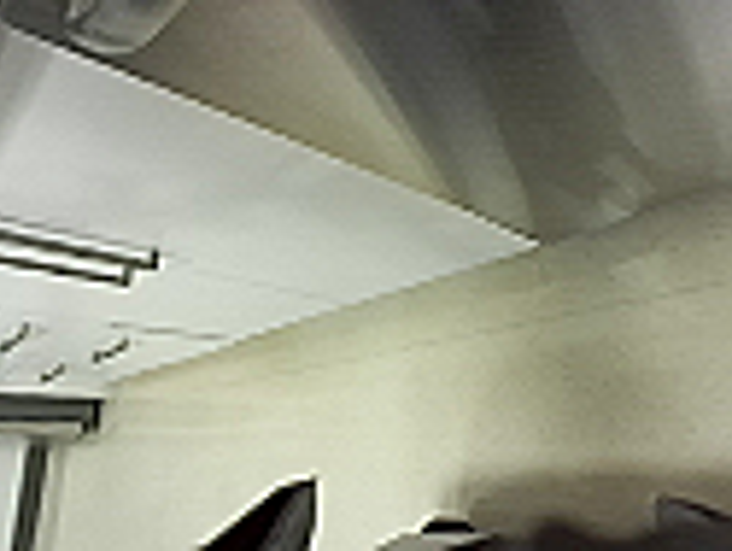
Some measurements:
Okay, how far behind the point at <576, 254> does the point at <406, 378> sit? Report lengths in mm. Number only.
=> 242
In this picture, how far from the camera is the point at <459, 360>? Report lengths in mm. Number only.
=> 1032
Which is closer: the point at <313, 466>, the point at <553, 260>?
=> point at <553, 260>
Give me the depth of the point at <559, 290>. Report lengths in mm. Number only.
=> 901
